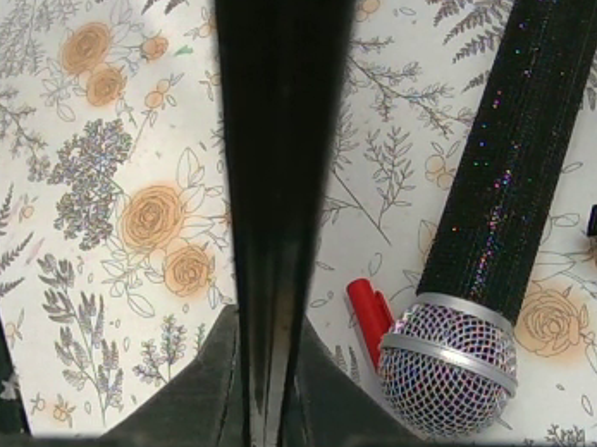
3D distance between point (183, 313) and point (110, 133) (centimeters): 13
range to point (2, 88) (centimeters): 46
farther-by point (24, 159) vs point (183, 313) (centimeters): 9
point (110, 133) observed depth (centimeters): 40
